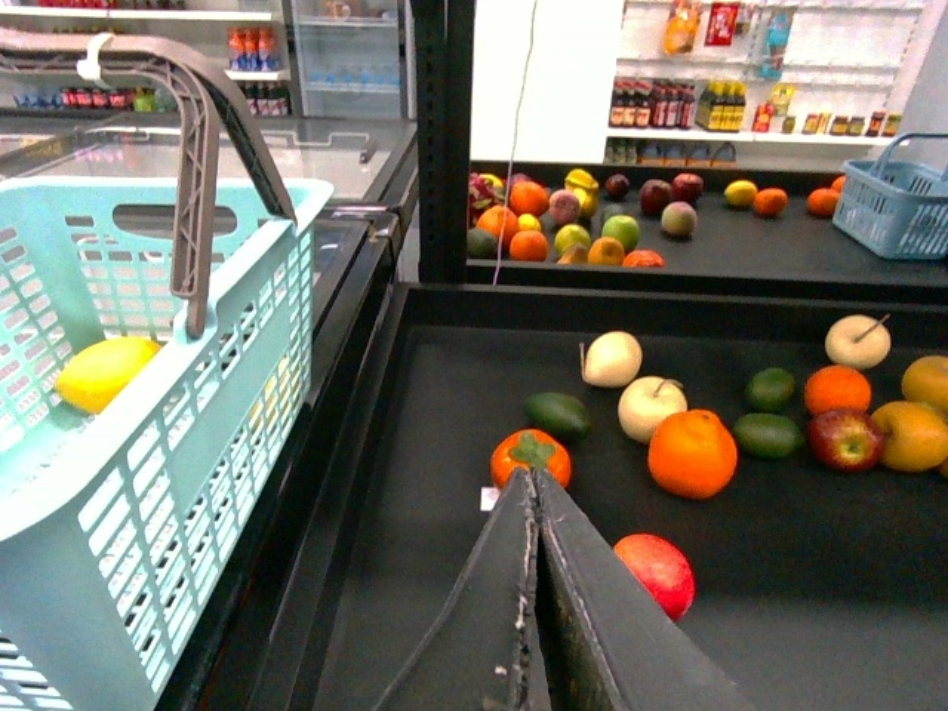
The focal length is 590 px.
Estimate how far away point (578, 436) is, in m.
0.73
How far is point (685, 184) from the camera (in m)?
1.63
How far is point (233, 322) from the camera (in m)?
0.33
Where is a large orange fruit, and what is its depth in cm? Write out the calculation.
Position in the image: (692, 451)
Edges: (692, 409), (692, 498)
Apparent size = 498 - 409 = 89 px
Real size ≈ 9.9 cm
Depth = focal length * real size / apparent size = 590 * 9.9 / 89 = 65.6 cm
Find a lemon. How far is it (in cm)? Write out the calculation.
Position in the image: (97, 374)
Edges: (69, 402), (133, 336)
Apparent size = sqrt((133 - 69)^2 + (402 - 336)^2) = 92 px
Real size ≈ 7.2 cm
Depth = focal length * real size / apparent size = 590 * 7.2 / 92 = 46.2 cm
